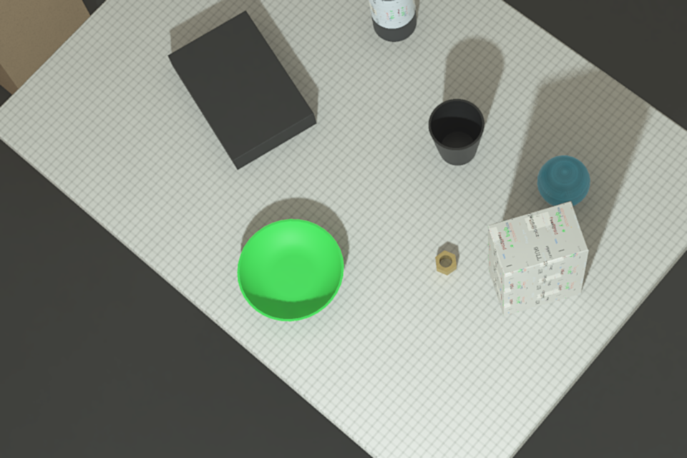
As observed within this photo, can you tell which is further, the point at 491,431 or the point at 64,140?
the point at 64,140

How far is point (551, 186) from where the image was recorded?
182.3 cm

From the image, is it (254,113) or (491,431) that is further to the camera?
(254,113)

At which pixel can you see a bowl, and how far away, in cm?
(290,270), 187.7 cm

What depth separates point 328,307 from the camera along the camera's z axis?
1859mm

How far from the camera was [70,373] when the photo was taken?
9.052ft

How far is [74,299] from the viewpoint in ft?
9.22

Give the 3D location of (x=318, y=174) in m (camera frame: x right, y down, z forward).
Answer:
(-0.033, -0.072, 1.922)

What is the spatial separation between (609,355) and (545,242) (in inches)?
41.08

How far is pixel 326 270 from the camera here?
6.128 ft

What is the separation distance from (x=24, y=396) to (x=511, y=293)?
51.43 inches

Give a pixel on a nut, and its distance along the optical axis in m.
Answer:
(444, 256), 1.857 m

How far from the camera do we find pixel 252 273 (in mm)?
1872

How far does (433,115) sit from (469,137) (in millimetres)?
84

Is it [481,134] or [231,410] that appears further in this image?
[231,410]

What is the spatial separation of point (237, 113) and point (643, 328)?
107.7 cm

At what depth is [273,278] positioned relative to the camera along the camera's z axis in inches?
73.82

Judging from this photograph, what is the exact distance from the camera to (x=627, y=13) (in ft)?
9.51

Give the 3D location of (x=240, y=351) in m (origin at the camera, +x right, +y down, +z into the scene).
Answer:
(-0.194, 0.230, 2.741)
